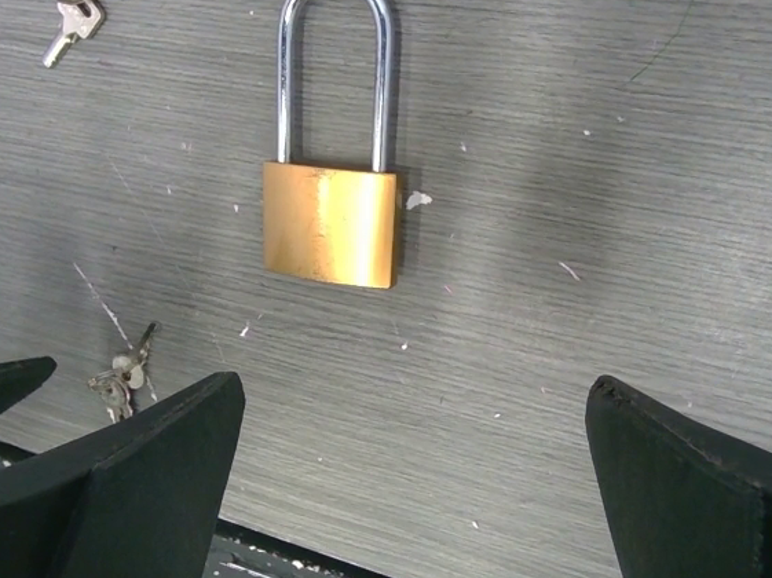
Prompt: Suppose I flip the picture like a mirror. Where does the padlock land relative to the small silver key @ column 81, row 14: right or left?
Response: Left.

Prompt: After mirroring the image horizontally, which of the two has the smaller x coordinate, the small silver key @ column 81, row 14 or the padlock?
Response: The padlock.

